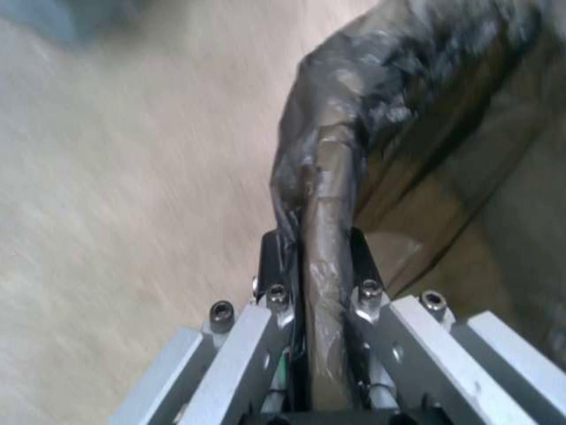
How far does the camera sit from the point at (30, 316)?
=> Roughly 26.1 cm from the viewpoint.
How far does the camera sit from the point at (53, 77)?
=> Roughly 34.7 cm from the viewpoint.
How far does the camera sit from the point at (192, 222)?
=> Roughly 33.8 cm from the viewpoint.
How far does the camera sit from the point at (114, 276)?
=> Roughly 29.4 cm from the viewpoint.
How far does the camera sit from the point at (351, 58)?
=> Roughly 13.7 cm from the viewpoint.
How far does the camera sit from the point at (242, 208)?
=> Roughly 36.5 cm from the viewpoint.
